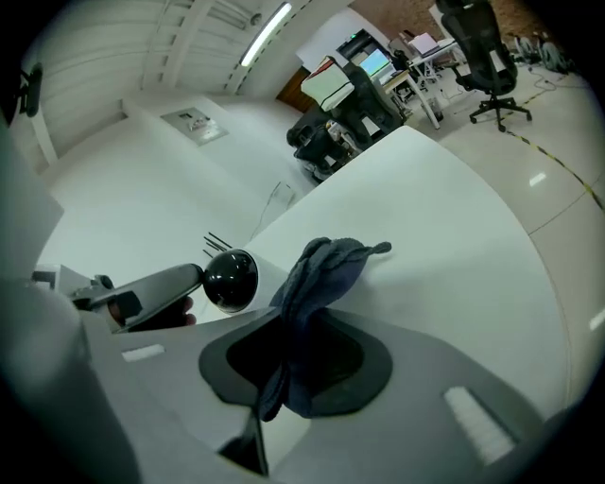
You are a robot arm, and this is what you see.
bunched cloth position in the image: [321, 275]
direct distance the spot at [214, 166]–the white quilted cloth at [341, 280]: no white quilted cloth visible
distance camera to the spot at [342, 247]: 10.6 cm
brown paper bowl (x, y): not visible
